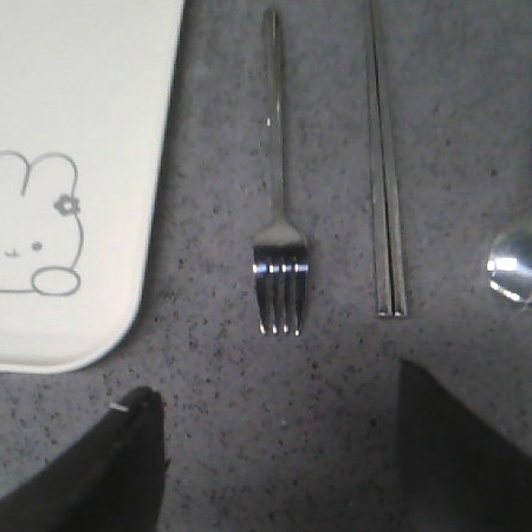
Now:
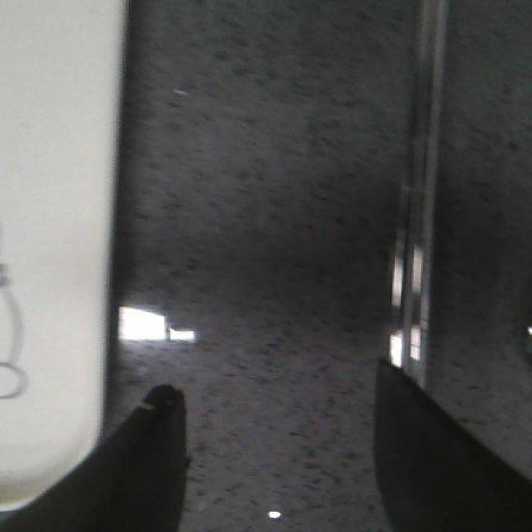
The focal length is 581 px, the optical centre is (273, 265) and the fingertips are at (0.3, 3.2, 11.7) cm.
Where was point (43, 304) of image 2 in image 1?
[102, 227]
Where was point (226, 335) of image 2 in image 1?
[241, 261]
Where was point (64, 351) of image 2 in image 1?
[113, 262]
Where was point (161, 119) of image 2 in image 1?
[197, 118]
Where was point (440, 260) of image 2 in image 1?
[408, 214]
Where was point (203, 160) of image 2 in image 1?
[226, 142]
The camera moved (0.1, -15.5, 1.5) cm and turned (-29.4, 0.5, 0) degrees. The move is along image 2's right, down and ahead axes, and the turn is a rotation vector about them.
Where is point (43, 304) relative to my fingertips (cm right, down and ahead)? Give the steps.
In image 1: (102, 227)
Lens distortion: small
Without the rotation = (102, 227) rotated by (29.4, -0.5, 0) degrees = (63, -115)
Disparity in y = -115 - 304 = -419 px
Pixels from centre = -115 - 265 = -380 px
Depth = (focal length * move down - pixels from centre * move ahead) / disparity = (581 * (-15.5) - (-380) * 1.5) / (-419) = (-9005.5 - (-570)) / (-419) = -8435.5 / (-419) = 20.1 cm
Right of the camera = (x - centre x) * depth / focal length = (43 - 273) * 20.1 / 581 = -8.0 cm
Down from the camera = (y - centre y) * depth / focal length = (304 - 265) * 20.1 / 581 = 1.3 cm
From the fingertips = (right, down, depth) - fingertips = (-8.0, 1.3, 20.1) - (0.3, 3.2, 11.7) = (-8.3, -1.9, 8.4) cm
If I closed now, would that point be between the fingertips? no
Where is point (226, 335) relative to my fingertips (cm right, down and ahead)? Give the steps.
In image 1: (241, 261)
Lens distortion: small
Without the rotation = (241, 261) rotated by (29.4, -0.5, 0) degrees = (231, -68)
Disparity in y = -68 - 335 = -403 px
Pixels from centre = -68 - 265 = -333 px
Depth = (focal length * move down - pixels from centre * move ahead) / disparity = (581 * (-15.5) - (-333) * 1.5) / (-403) = (-9005.5 - (-499.5)) / (-403) = -8506 / (-403) = 21.1 cm
Right of the camera = (x - centre x) * depth / focal length = (226 - 273) * 21.1 / 581 = -1.7 cm
Down from the camera = (y - centre y) * depth / focal length = (335 - 265) * 21.1 / 581 = 2.5 cm
From the fingertips = (right, down, depth) - fingertips = (-1.7, 2.5, 21.1) - (0.3, 3.2, 11.7) = (-2.0, -0.7, 9.4) cm
If I closed now, would that point be between the fingertips? no
